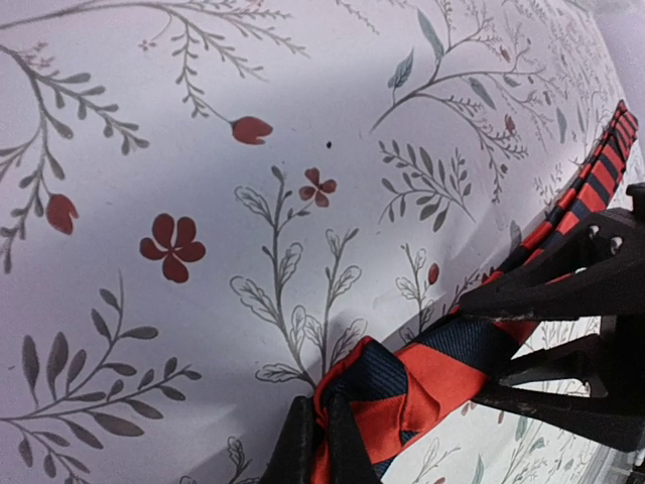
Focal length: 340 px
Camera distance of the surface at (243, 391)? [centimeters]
8.8 cm.

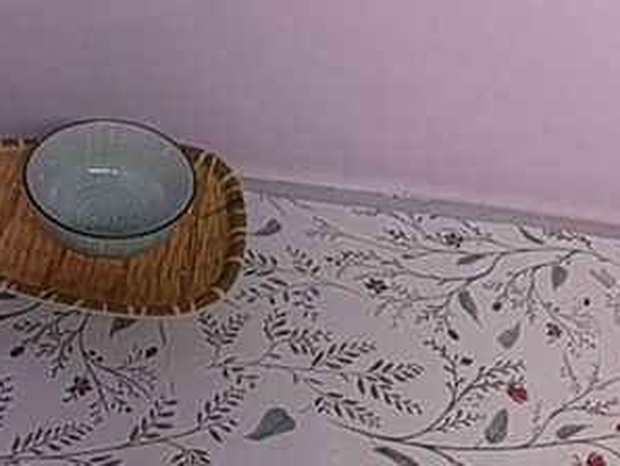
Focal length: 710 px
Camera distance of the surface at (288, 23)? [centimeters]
49.7 cm.

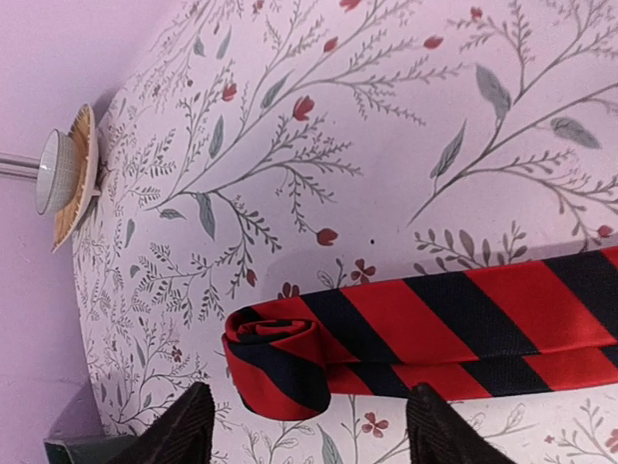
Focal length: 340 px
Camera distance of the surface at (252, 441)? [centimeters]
19.1 cm.

